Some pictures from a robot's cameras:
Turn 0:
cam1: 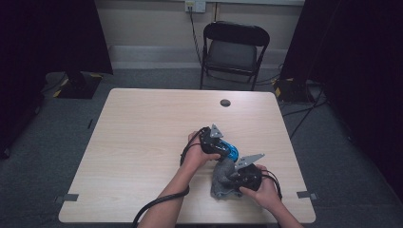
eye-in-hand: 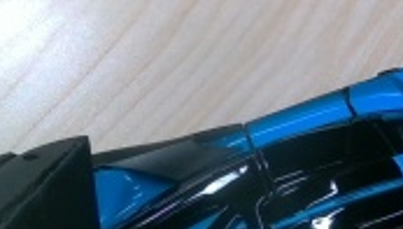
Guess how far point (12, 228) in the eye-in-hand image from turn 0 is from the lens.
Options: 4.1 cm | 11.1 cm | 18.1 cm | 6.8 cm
6.8 cm
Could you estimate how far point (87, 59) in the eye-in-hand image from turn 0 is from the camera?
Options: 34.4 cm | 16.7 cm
16.7 cm
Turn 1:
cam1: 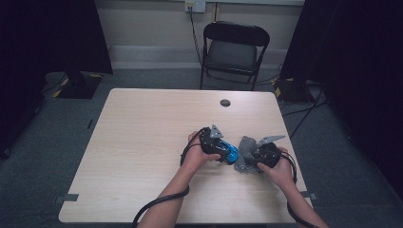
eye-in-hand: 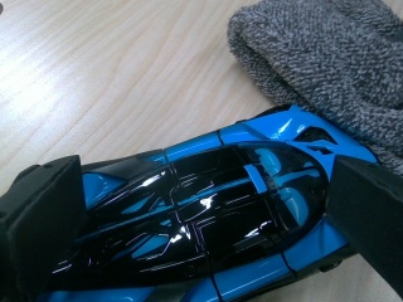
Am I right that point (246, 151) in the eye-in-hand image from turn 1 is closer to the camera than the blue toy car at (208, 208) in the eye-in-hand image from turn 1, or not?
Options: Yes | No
No
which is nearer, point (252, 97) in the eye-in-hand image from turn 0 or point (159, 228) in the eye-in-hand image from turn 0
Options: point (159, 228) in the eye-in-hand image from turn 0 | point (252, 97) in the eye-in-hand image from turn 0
point (159, 228) in the eye-in-hand image from turn 0
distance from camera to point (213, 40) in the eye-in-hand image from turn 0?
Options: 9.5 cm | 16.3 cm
16.3 cm
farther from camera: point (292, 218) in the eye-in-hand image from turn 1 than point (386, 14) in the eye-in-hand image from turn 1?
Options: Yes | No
No
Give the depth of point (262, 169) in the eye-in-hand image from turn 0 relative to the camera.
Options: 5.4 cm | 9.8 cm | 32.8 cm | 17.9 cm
9.8 cm
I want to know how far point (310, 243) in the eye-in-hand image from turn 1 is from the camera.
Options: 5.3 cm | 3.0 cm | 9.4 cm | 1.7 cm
9.4 cm
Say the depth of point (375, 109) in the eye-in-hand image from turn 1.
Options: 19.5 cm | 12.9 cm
12.9 cm
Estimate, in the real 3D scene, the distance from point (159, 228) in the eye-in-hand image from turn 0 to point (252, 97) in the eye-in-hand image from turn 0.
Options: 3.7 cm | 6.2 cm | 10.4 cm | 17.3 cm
6.2 cm
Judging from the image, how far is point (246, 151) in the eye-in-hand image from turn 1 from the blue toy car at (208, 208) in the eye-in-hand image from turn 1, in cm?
3.2 cm
